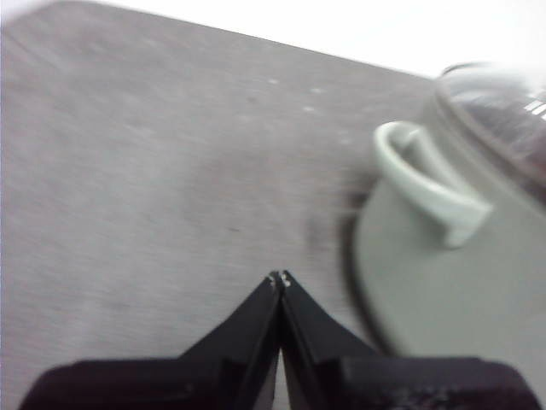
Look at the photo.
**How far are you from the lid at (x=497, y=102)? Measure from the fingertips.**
That's about 0.252 m.

